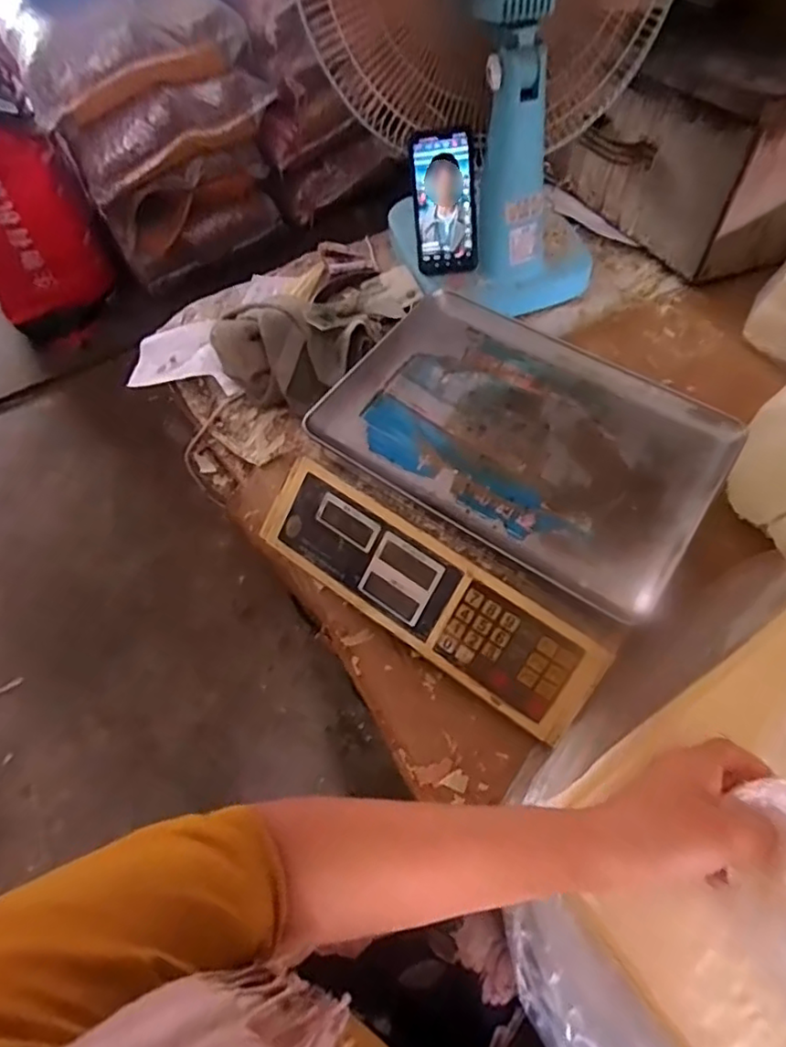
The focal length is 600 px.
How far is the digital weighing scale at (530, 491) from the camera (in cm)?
56.0
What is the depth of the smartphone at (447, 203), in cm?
73.7
